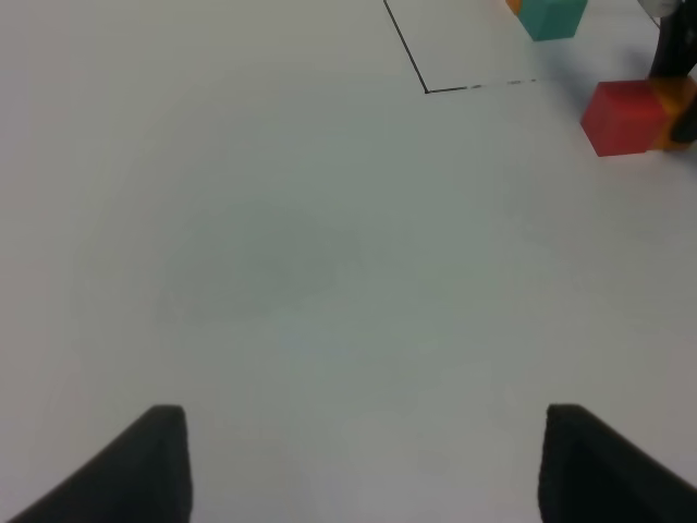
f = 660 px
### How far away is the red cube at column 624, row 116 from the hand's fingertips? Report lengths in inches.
16.3 inches.

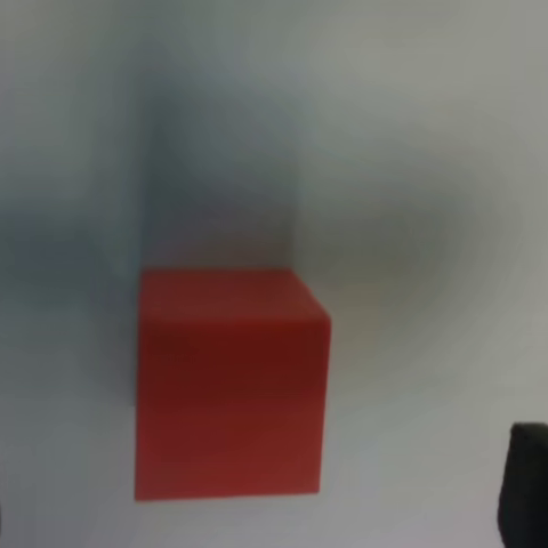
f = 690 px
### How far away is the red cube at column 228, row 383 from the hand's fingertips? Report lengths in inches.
0.8 inches.

